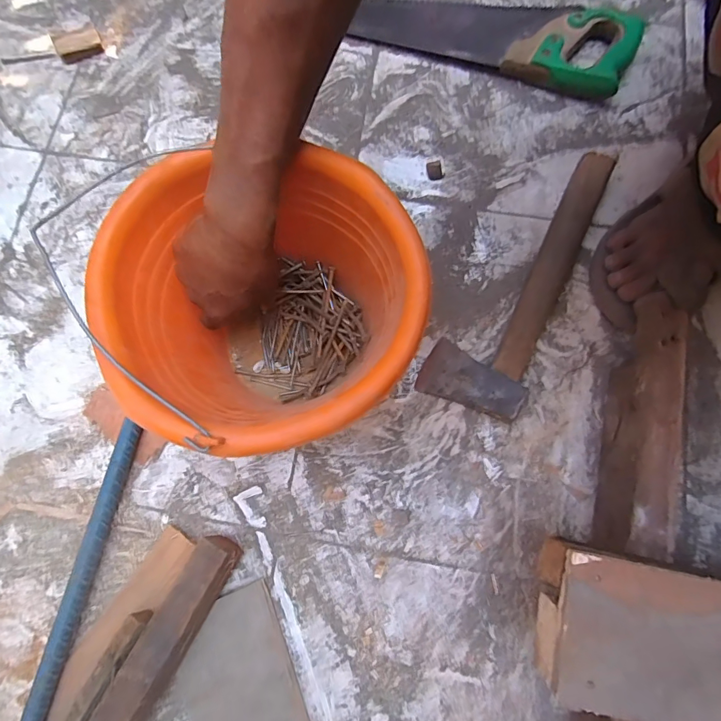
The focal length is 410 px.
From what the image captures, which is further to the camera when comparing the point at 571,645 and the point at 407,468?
the point at 407,468

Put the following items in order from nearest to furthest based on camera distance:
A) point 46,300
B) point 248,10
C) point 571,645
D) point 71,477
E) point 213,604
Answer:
point 248,10, point 571,645, point 213,604, point 71,477, point 46,300

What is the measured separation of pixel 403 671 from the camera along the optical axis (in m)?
0.393

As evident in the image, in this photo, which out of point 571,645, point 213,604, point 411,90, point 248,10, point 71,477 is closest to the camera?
point 248,10

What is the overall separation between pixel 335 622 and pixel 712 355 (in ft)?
1.608

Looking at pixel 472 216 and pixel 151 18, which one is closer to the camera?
pixel 472 216

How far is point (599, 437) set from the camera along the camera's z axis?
0.440 m

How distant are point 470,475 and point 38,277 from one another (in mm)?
550

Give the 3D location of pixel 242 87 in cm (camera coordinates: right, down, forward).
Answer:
(-7.6, -17.5, 26.4)

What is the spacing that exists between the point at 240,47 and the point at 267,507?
0.387m

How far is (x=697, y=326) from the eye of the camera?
1.508 ft

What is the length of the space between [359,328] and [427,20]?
44.7 cm

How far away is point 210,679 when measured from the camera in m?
0.382

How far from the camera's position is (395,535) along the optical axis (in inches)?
16.57

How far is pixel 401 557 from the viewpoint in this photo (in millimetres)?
417

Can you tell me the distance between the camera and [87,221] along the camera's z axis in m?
0.510

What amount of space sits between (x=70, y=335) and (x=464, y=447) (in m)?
0.463

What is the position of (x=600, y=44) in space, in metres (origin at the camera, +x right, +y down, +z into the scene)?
(0.315, -0.415, 0.541)

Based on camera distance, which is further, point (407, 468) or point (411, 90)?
point (411, 90)

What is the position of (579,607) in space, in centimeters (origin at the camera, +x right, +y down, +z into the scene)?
(15.8, 17.8, 29.7)

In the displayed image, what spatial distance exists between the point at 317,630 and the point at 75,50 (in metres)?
0.780

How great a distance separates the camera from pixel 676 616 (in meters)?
0.288

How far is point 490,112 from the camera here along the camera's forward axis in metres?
0.530
